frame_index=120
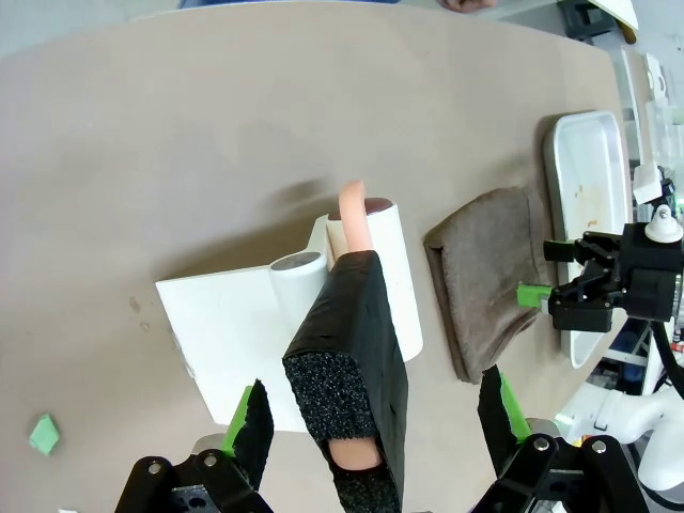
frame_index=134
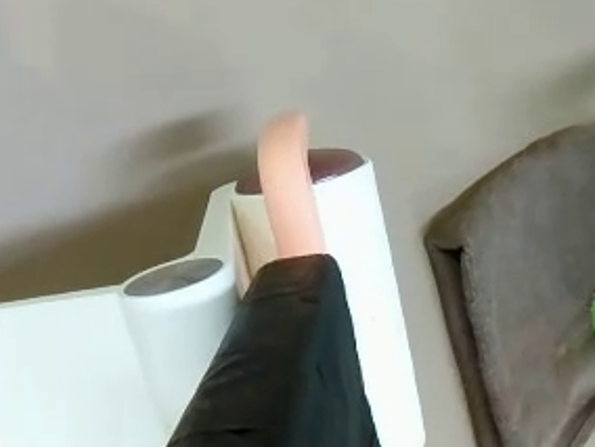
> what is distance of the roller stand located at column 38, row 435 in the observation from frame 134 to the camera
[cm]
I'd say 19.5 cm.
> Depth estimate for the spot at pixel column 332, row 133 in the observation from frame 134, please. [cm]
29.3 cm from the camera.
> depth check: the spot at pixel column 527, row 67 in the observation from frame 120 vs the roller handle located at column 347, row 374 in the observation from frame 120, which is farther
Probably the spot at pixel column 527, row 67 in the observation from frame 120.
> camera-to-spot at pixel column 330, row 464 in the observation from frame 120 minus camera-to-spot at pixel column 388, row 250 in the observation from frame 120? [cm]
Depth difference is -11.6 cm.
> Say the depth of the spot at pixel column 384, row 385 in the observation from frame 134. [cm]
Depth: 23.8 cm.
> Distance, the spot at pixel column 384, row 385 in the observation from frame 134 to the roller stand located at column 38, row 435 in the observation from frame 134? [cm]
The distance is about 10.8 cm.
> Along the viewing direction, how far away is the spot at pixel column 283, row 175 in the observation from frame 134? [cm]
Approximately 19.6 cm.
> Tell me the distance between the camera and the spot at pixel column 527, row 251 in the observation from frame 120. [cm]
Its depth is about 39.7 cm.
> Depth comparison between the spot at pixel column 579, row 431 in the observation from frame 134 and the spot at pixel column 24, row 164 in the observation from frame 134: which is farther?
The spot at pixel column 579, row 431 in the observation from frame 134 is further.
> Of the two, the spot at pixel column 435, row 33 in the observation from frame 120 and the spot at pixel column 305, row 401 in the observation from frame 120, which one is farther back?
That's the spot at pixel column 435, row 33 in the observation from frame 120.
